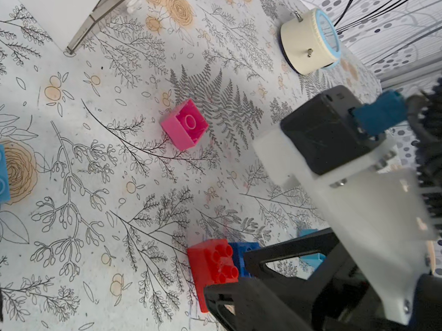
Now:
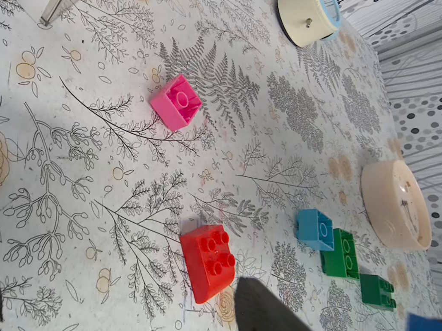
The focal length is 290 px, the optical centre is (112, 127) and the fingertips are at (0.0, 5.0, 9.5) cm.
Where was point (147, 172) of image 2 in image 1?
[157, 187]
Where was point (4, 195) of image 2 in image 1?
[32, 202]
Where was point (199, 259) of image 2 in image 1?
[205, 269]
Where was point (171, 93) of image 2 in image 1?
[180, 116]
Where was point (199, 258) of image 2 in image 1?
[205, 269]
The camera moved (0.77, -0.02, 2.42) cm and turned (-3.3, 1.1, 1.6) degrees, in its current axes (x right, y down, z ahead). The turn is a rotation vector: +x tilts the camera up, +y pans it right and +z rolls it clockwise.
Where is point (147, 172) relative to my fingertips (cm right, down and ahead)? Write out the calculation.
In image 1: (157, 187)
Lens distortion: small
Without the rotation = (157, 187) rotated by (3.3, -1.1, -1.6) degrees = (152, 168)
Disparity in x = 152 - 147 = 5 px, too small to triangulate
Estimated depth ≈ 23.0 cm
Right of the camera ≈ 2.7 cm
Down from the camera ≈ 3.3 cm
From the fingertips = (right, down, depth) - fingertips = (2.7, 3.3, 23.0) - (0.0, 5.0, 9.5) = (2.7, -1.7, 13.5) cm
Between the fingers? no
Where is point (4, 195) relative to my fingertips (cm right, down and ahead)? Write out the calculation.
In image 1: (32, 202)
Lens distortion: small
Without the rotation = (32, 202) rotated by (3.3, -1.1, -1.6) degrees = (29, 187)
Disparity in x = 29 - 4 = 25 px
Pixels from centre = 29 - 112 = -83 px
Depth = (focal length · move right - pixels from centre · move ahead) / disparity = (290 · 0.77 - (-83) · 2.42) / 25 = (223.3 - (-200.86)) / 25 = 424.16 / 25 = 17.0 cm
Right of the camera ≈ -6.4 cm
Down from the camera ≈ 3.7 cm
From the fingertips = (right, down, depth) - fingertips = (-6.4, 3.7, 17.0) - (0.0, 5.0, 9.5) = (-6.4, -1.3, 7.5) cm
Between the fingers? no
